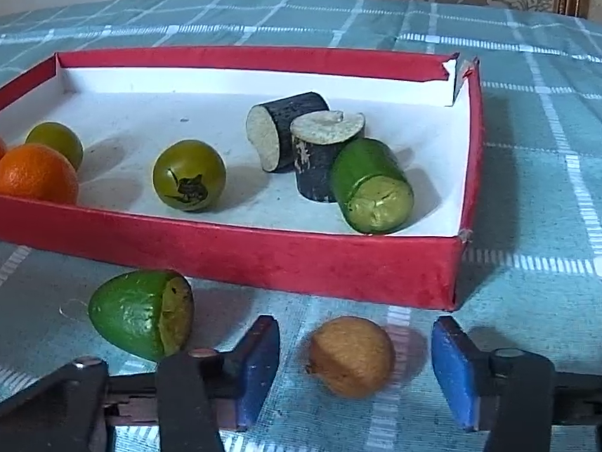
Imagine someone sliding the cut green fruit at (143, 313) over to the small brown fruit at (350, 356). Right or left, in the image?
right
in the image, relative to the small brown fruit at (350, 356), is the red tray at (219, 241) left or right?
left
Vertically in the frame, which direction is the red tray at (219, 241) from the small brown fruit at (350, 356): down or up?
up
If the robot picked up the red tray at (219, 241) and carried it over to the cut green fruit at (143, 313), would it move up or down in the image?
down
